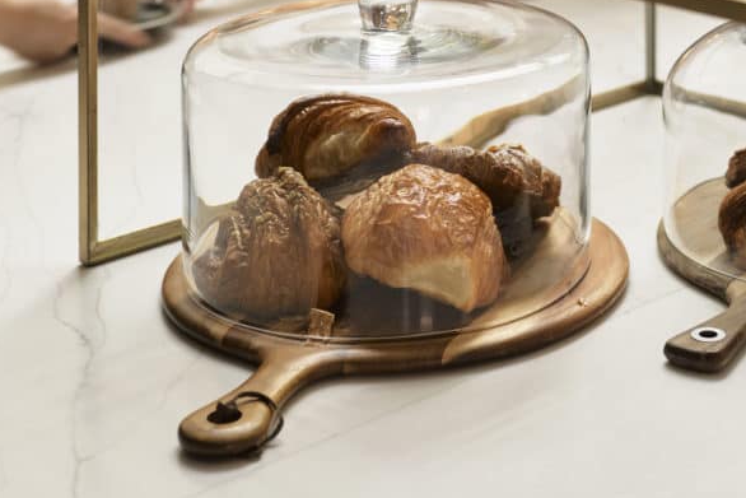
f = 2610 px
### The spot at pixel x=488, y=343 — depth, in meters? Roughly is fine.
1.72 m

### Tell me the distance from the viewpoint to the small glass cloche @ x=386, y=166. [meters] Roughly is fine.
1.76 m

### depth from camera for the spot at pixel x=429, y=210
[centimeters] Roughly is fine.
169 cm

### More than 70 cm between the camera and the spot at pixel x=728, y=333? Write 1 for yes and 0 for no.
1

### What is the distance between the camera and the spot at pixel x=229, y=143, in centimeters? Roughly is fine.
180 cm

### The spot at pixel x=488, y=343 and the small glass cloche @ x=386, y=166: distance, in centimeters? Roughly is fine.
14 cm

